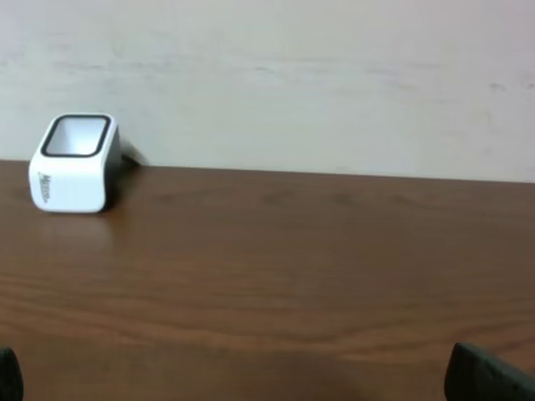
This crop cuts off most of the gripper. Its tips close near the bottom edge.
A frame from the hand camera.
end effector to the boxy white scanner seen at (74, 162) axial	39 cm
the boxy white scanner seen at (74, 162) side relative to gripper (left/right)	left
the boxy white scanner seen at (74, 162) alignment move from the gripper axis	17 cm to the left and 5 cm down
